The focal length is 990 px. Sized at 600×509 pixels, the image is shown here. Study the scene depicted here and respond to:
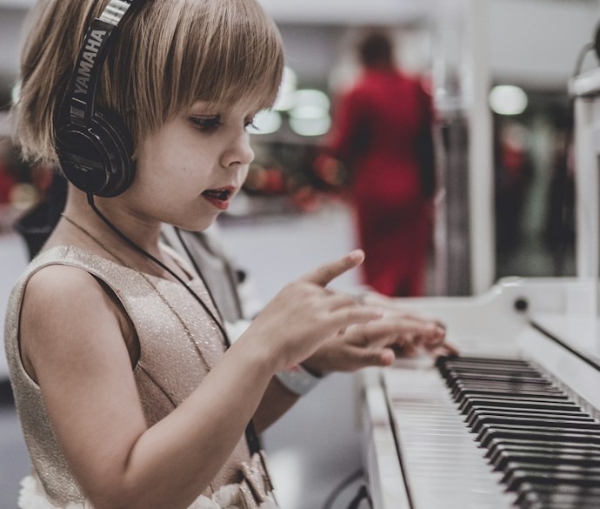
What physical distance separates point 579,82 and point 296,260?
19.3 feet

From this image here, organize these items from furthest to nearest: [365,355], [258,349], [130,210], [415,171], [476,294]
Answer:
[415,171] > [476,294] > [365,355] > [130,210] > [258,349]

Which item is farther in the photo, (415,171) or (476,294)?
(415,171)

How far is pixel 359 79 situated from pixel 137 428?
4465 mm

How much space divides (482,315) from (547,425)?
845 mm

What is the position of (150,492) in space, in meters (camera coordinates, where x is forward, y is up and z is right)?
(1.01, -0.24, -0.15)

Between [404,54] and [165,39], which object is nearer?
[165,39]

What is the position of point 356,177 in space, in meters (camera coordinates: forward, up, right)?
(5.31, 0.41, 0.30)

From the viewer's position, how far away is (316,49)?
10.7 metres

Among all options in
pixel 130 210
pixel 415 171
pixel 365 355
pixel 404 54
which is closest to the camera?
pixel 130 210

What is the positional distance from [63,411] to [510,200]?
8869 millimetres

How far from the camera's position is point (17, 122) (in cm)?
128

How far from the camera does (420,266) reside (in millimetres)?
5449

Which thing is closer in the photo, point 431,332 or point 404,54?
point 431,332

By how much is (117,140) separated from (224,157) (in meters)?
0.13

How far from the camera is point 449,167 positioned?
11.9 ft

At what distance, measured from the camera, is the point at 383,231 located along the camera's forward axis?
5328 millimetres

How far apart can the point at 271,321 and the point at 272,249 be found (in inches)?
254

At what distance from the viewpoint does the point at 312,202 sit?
8373 mm

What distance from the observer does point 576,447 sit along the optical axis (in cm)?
108

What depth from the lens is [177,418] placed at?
39.7 inches

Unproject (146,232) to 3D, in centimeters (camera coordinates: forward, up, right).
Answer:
(131, 3, -20)

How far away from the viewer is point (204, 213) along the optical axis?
122 cm
